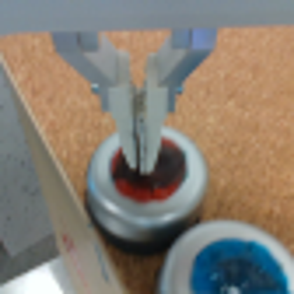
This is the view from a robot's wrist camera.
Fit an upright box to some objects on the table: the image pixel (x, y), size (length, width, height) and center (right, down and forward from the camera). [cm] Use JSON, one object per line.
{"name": "silver round push light", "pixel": [138, 225], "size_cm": [6.6, 6.0, 4.2], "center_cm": [-0.1, 2.7, 21.2]}

